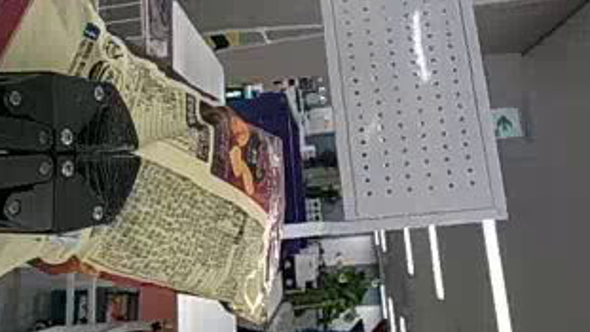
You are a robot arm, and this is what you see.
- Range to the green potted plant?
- Approximately 815.1 centimetres
